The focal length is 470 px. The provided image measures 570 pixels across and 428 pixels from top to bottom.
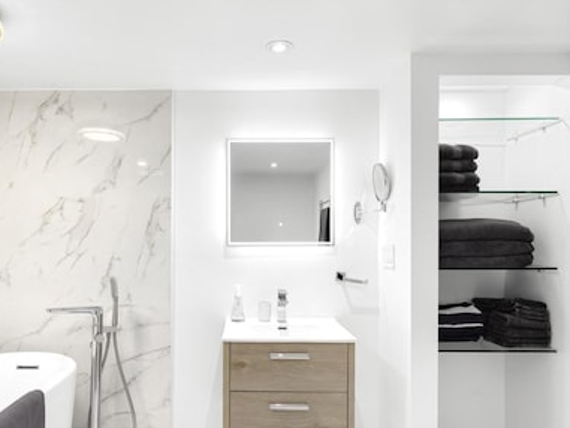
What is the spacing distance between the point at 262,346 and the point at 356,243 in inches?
35.2

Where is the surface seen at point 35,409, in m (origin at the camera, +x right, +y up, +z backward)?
(-0.98, -0.77, -1.74)

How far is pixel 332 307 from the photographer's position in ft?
8.79

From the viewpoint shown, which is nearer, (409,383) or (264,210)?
(409,383)

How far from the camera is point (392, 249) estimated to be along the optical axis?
2.44m

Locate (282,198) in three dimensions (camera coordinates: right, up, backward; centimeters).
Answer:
(-2, 8, -271)

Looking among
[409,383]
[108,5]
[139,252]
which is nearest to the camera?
[108,5]

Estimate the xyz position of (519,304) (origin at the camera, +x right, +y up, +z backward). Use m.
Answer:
(1.13, -0.45, -2.39)

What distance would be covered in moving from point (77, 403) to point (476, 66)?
2.61m

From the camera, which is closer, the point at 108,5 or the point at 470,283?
the point at 108,5

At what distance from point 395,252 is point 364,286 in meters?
0.38

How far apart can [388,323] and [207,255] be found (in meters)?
1.05

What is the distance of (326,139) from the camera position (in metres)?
2.74

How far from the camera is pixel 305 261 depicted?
2.69 metres

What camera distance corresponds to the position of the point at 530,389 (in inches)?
97.9

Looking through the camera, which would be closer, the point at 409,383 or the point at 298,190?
the point at 409,383

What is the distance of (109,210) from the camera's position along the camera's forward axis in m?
2.55

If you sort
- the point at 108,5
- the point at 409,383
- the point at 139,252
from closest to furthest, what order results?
the point at 108,5, the point at 409,383, the point at 139,252

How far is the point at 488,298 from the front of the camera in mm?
2634

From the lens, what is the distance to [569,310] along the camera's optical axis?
7.33 ft

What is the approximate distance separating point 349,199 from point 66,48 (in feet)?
5.32

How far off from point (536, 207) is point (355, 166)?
0.93 meters

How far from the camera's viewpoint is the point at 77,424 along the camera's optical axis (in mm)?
2397
